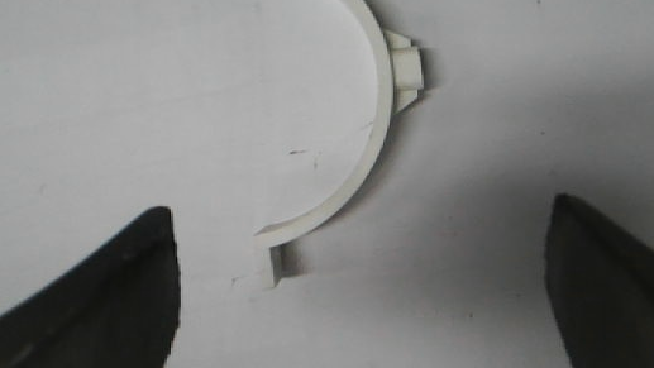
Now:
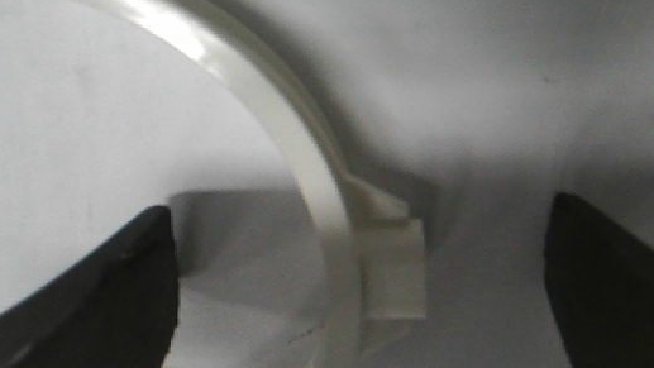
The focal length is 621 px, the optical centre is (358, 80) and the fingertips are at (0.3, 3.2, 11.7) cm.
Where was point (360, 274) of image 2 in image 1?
[393, 71]
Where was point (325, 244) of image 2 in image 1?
[377, 59]
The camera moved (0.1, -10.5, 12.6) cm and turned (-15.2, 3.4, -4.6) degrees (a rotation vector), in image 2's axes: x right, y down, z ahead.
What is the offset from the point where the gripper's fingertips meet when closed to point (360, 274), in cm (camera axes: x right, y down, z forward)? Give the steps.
Same point in image 1: (393, 71)
Lens distortion: small
With the camera's turn undone = (393, 71) rotated by (15.2, -3.4, 4.6) degrees = (364, -97)
Disparity in y = -97 − 274 = -371 px
Pixels from centre = -97 − 80 = -177 px
Depth = (focal length × move down − pixels from centre × move ahead) / disparity = (621 × (-10.5) − (-177) × 12.6) / (-371) = (-6520.5 − (-2230.2)) / (-371) = -4290.3 / (-371) = 11.6 cm
Right of the camera = (x − centre x) × depth / focal length = (360 − 358) × 11.6 / 621 = 0.0 cm
Down from the camera = (y − centre y) × depth / focal length = (274 − 80) × 11.6 / 621 = 3.6 cm
Offset = (right, down, depth) − fingertips = (0.0, 3.6, 11.6) − (0.3, 3.2, 11.7) = (-0.3, 0.4, -0.1) cm
Between the fingers? yes
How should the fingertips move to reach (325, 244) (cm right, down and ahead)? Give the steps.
Same point in image 1: (377, 59)
Lens distortion: small
With the camera's turn undone = (377, 59) rotated by (15.2, -3.4, 4.6) degrees = (349, -111)
Disparity in y = -111 − 244 = -355 px
Pixels from centre = -111 − 80 = -191 px
Depth = (focal length × move down − pixels from centre × move ahead) / disparity = (621 × (-10.5) − (-191) × 12.6) / (-355) = (-6520.5 − (-2406.6)) / (-355) = -4113.9 / (-355) = 11.6 cm
Right of the camera = (x − centre x) × depth / focal length = (325 − 358) × 11.6 / 621 = -0.6 cm
Down from the camera = (y − centre y) × depth / focal length = (244 − 80) × 11.6 / 621 = 3.1 cm
Offset = (right, down, depth) − fingertips = (-0.6, 3.1, 11.6) − (0.3, 3.2, 11.7) = (-0.9, -0.1, -0.1) cm
Between the fingers? yes
